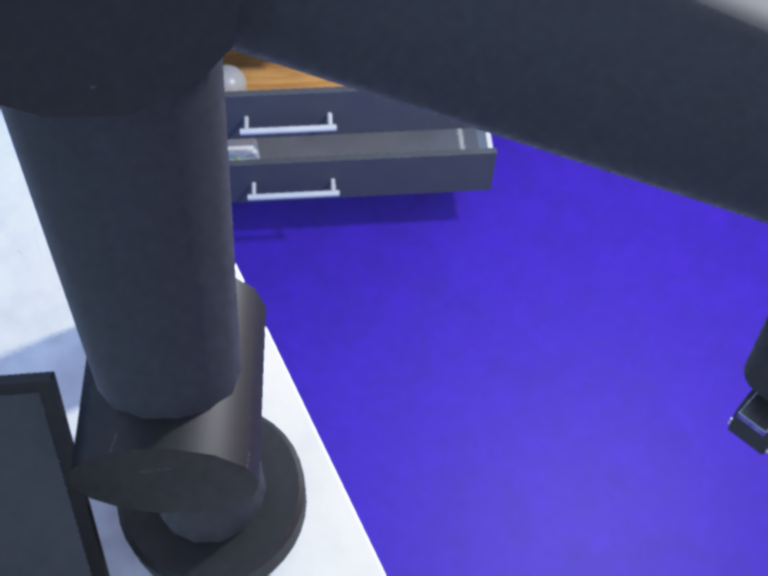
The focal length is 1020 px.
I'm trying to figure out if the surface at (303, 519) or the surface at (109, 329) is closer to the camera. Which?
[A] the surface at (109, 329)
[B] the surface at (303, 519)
A
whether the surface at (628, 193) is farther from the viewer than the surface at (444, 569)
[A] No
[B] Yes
B
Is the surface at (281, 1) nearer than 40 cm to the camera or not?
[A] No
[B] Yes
B
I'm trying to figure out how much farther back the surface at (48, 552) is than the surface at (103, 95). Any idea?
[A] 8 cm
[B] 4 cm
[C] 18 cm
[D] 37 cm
D
